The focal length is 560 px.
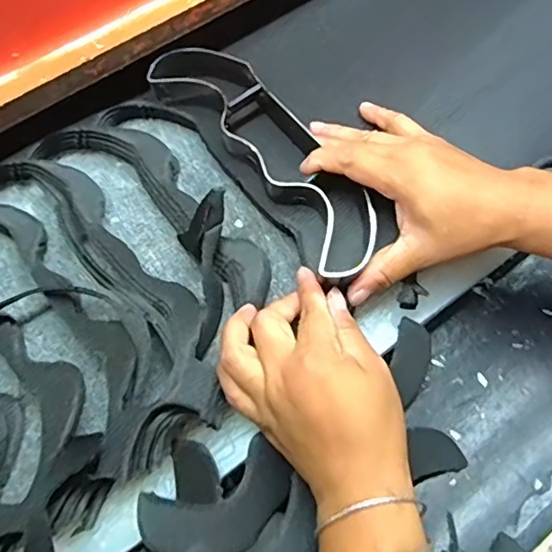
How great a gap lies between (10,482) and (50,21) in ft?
0.991

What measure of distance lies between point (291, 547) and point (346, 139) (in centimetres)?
27.0

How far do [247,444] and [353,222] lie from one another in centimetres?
16.7

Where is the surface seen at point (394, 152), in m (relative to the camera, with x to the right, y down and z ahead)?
(0.079, -0.083, 0.364)

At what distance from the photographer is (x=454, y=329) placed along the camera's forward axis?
44.3 centimetres

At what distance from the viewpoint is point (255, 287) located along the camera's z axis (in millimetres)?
395

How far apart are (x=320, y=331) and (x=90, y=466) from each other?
15.4 centimetres

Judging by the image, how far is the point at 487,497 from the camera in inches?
15.46

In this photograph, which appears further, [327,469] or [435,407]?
[435,407]

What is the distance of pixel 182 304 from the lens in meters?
0.392

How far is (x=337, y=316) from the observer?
0.367m

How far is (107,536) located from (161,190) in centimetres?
22.9

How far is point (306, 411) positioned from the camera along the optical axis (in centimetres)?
33.2

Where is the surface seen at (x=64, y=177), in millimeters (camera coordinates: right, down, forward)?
(-160, -75, 413)

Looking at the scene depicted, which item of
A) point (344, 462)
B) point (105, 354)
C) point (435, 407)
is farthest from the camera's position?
point (435, 407)

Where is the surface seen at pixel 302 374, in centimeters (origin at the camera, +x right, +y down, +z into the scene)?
(1.5, 5.4, 32.9)

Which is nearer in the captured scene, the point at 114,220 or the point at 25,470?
the point at 25,470

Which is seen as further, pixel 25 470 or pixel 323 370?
pixel 25 470

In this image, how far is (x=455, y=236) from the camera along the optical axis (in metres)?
0.357

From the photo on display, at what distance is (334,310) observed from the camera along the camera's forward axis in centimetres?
36.9

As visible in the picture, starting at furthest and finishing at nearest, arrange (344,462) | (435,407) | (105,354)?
(435,407) → (105,354) → (344,462)

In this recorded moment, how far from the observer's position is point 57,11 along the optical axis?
0.354 meters

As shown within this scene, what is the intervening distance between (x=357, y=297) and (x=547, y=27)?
1.030 feet
